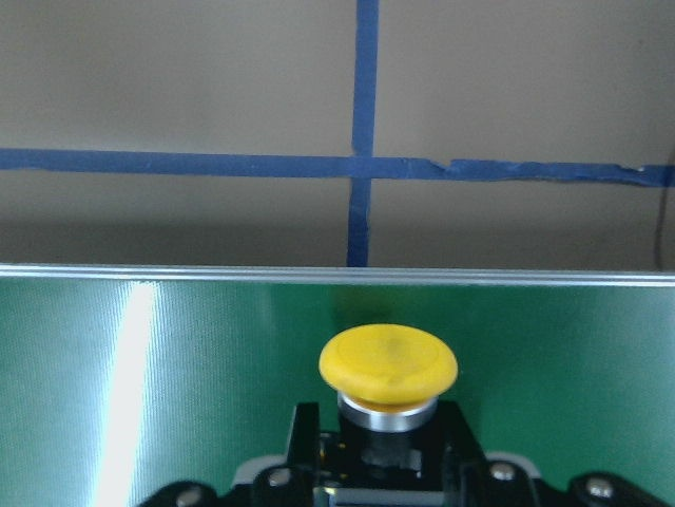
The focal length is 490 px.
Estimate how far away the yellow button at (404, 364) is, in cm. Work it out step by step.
Real size ≈ 4.1 cm
Endpoints: (320, 364), (457, 364)
Size in the image = 457 - 320 = 137 px
Distance = focal length * real size / size in the image = 490 * 4.1 / 137 = 14.7 cm
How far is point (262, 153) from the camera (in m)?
0.231
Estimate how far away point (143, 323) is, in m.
0.171
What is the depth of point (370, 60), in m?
0.225
